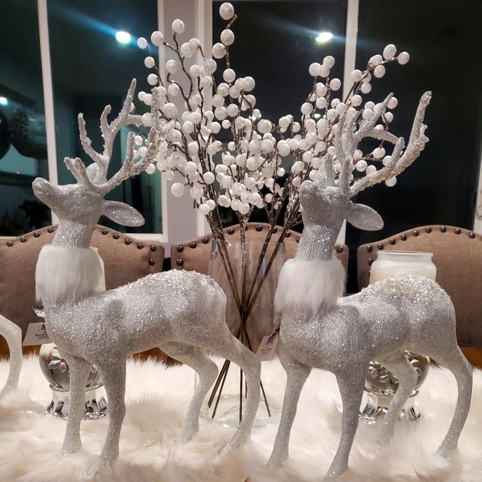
### What's the 3D distance the glass candle jar at pixel column 402, row 264 to the reindeer antler at pixel column 109, row 136?
About 16.3 inches

### So is the reindeer antler at pixel column 109, row 136 further from the camera than 13 inches, would you say?
Yes

### what is distance of the silver decorative sphere at pixel column 62, row 385 to the camera
About 29.3 inches

### Which object lies further away from the lens, the silver glitter reindeer figurine at pixel column 128, row 305 or the glass candle jar at pixel column 402, row 264?
The glass candle jar

### Depth of the glass cylinder vase at pixel column 243, row 318 from the viewer?
About 27.5 inches

### Depth difference? the spot at pixel column 0, row 368 vs. the spot at pixel column 380, row 308.
About 10.3 inches

